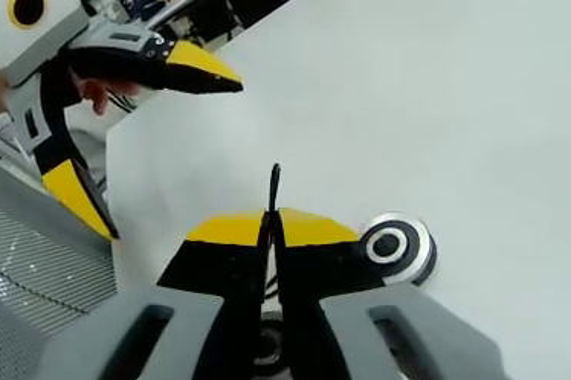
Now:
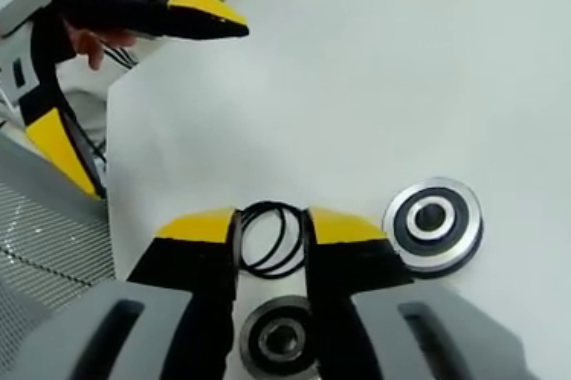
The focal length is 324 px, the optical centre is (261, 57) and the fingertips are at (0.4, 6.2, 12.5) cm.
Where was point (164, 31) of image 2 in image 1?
[164, 85]
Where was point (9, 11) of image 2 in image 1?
[18, 64]
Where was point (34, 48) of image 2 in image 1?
[43, 98]
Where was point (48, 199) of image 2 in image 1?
[55, 233]
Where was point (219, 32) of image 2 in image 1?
[215, 88]
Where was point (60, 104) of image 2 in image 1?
[72, 154]
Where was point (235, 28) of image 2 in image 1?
[230, 84]
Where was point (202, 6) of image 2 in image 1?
[198, 65]
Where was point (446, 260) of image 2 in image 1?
[399, 279]
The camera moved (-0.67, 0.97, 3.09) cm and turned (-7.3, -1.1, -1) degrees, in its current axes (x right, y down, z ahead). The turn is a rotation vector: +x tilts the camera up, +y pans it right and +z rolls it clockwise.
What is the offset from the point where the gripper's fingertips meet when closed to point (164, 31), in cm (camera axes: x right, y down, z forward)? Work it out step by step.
In image 1: (164, 85)
Lens distortion: too large to triangulate
Estimated depth ~ 18.4 cm
Right of the camera ~ -5.7 cm
Down from the camera ~ -1.5 cm
From the fingertips = (right, down, depth) - fingertips = (-5.7, -1.5, 18.4) - (0.4, 6.2, 12.5) = (-6.1, -7.7, 5.9) cm
Is that point where the fingertips would close? no
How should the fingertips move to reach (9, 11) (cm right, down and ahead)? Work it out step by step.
In image 1: (18, 64)
Lens distortion: too large to triangulate
Estimated depth ~ 15.5 cm
Right of the camera ~ -15.6 cm
Down from the camera ~ -2.9 cm
From the fingertips = (right, down, depth) - fingertips = (-15.6, -2.9, 15.5) - (0.4, 6.2, 12.5) = (-16.0, -9.1, 3.0) cm
Is that point where the fingertips would close? no
